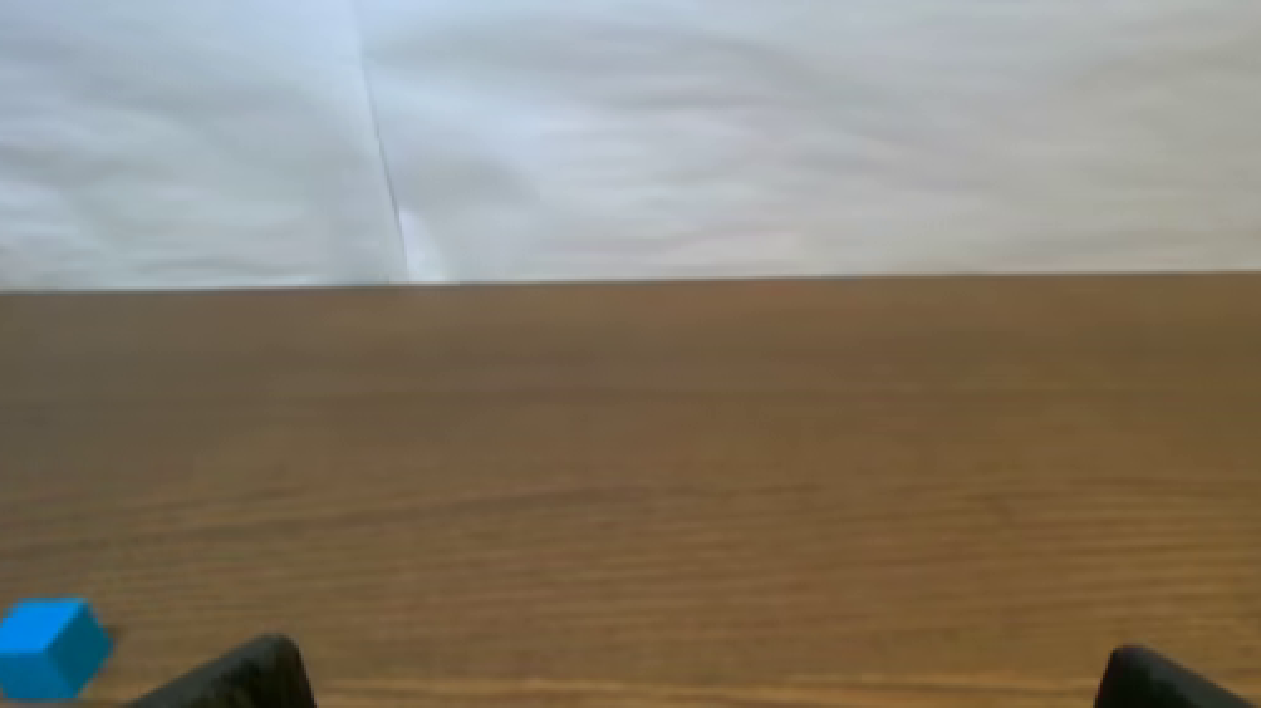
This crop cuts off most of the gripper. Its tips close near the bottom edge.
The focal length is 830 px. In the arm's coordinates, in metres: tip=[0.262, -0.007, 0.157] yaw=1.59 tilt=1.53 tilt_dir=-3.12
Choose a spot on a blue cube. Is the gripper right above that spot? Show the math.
Blue cube: at (43, 649)
Spot straight below the gripper: below the picture
Offset right in the picture ~ -0.246 m
Offset up in the picture ~ 0.143 m
Picture right, in the arm's axes = (cos(yaw), sin(yaw)) = (cos(1.59), sin(1.59)) = (-0.019, 1.000)
Picture up, in the arm's axes = (-sin(yaw), cos(yaw)) = (-1.000, -0.019)
Move = offset right * picture right + offset up * picture up = -0.246 * (-0.019, 1.000) + 0.143 * (-1.000, -0.019) = (-0.138, -0.249) m
Target = tip + move = (0.262, -0.007) + (-0.138, -0.249) = (0.124, -0.256) m
Length of the move = sqrt((-0.138)**2 + (-0.249)**2) = 0.285 m
Lined up (within 0.02 m)? 0.285 >= 0.02, so no
